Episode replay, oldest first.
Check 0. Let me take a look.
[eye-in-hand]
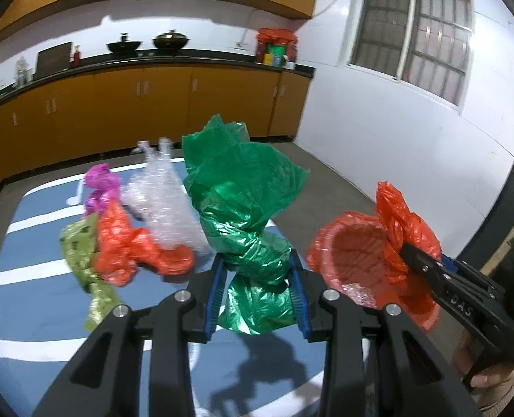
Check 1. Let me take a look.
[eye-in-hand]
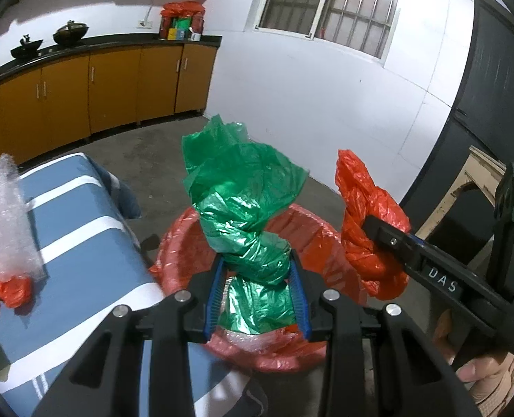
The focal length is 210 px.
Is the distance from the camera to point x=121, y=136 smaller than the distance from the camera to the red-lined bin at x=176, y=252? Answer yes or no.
no
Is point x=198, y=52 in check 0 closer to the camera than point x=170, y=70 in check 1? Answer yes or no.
no
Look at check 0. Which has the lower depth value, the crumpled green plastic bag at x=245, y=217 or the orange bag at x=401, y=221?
the crumpled green plastic bag
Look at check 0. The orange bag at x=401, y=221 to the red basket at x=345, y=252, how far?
about 29.7 cm
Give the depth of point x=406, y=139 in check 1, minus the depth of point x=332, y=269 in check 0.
68.3 cm
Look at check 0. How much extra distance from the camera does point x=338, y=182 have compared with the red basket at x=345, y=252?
about 122.0 cm
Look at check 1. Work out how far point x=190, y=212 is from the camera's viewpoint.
about 29.0 cm
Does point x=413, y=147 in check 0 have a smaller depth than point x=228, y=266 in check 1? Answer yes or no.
no
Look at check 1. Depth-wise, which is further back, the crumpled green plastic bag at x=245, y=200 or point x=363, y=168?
point x=363, y=168
